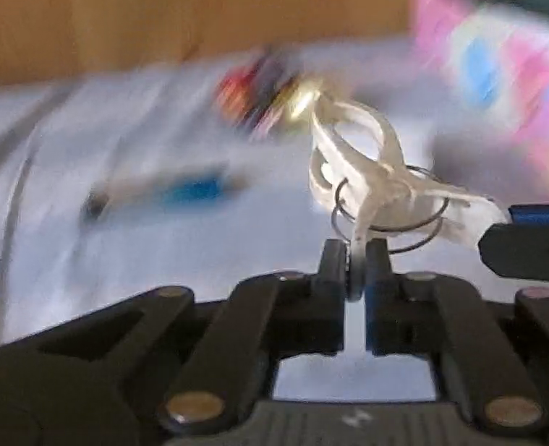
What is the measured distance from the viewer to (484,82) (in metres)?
0.304

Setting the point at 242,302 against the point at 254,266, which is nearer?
the point at 242,302

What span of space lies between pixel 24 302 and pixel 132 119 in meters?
0.181

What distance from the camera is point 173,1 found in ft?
1.457

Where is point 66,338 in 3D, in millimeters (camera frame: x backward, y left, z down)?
(-84, 35, 20)

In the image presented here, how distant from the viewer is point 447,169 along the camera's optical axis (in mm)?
282

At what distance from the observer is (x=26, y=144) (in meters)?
0.359

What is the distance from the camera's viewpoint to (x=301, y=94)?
32.5cm

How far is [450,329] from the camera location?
0.082 meters

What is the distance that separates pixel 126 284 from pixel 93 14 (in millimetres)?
301

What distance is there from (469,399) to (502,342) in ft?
0.057

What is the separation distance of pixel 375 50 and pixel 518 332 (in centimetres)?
40.3

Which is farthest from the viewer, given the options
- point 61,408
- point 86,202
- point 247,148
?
point 247,148

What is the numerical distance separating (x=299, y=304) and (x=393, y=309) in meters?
0.018

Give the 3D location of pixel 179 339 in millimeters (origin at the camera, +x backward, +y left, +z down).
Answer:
(-89, 16, 20)

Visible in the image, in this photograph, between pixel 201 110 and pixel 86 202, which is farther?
pixel 201 110

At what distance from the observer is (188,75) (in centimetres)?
43.5

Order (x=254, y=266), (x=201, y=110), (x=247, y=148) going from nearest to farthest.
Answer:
1. (x=254, y=266)
2. (x=247, y=148)
3. (x=201, y=110)

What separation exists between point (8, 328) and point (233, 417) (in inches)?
7.58

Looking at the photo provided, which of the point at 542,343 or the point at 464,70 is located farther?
the point at 464,70

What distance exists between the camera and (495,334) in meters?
0.079

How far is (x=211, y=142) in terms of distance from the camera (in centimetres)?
33.4

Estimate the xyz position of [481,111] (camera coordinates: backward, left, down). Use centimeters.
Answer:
(-32.0, -13.1, -6.9)
